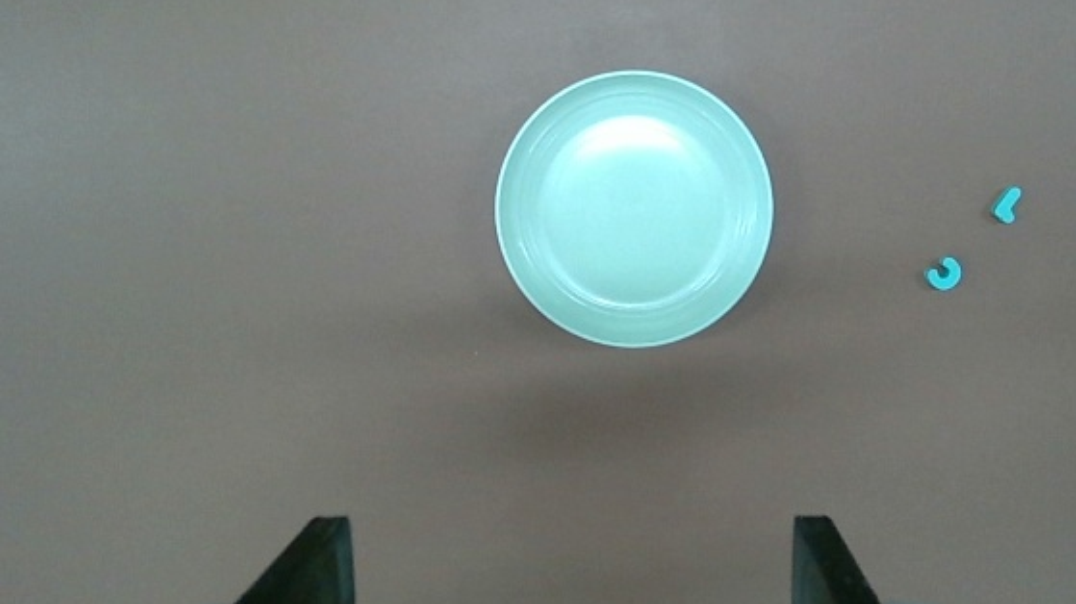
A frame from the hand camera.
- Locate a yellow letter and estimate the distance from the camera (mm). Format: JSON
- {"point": null, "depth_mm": null}
